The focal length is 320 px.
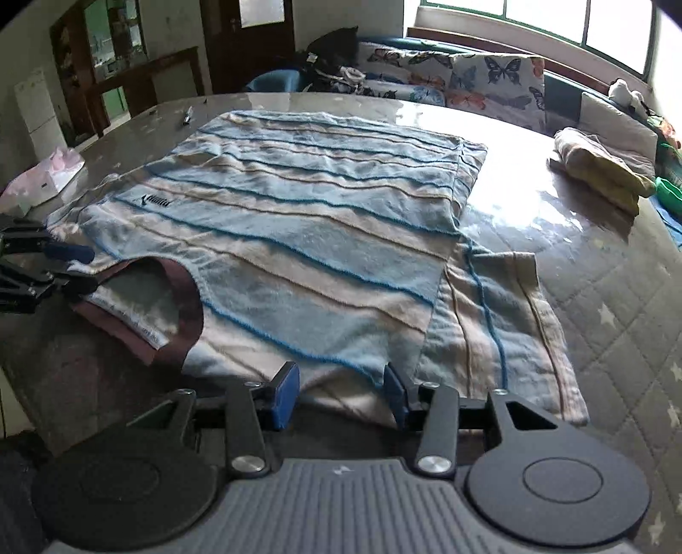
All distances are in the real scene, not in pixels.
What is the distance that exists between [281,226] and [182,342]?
0.123m

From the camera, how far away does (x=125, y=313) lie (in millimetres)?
200

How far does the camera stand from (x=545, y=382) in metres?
0.157

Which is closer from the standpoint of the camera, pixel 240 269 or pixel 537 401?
pixel 537 401

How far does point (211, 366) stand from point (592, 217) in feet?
1.370

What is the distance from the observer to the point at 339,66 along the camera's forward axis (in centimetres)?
135.3

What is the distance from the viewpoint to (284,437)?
15.3cm

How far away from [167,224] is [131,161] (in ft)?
0.879

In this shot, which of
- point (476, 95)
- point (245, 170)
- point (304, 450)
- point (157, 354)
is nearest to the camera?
point (304, 450)

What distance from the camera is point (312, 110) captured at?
1.581ft

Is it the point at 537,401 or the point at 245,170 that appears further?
the point at 245,170

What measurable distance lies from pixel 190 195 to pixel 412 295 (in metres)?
0.263

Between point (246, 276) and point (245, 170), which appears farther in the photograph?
point (245, 170)

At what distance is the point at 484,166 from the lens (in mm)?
345

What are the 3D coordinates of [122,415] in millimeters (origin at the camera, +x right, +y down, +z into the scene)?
(-138, 76, 154)

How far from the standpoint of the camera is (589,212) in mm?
291

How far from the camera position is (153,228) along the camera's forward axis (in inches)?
10.75

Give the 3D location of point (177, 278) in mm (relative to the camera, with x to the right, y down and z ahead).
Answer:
(-121, -13, 211)

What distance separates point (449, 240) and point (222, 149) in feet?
1.098

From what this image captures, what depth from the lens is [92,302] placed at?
0.676 feet

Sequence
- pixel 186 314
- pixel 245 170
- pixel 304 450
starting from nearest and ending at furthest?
pixel 304 450, pixel 186 314, pixel 245 170

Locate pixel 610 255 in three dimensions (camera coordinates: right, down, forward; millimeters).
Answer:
(283, -42, 241)
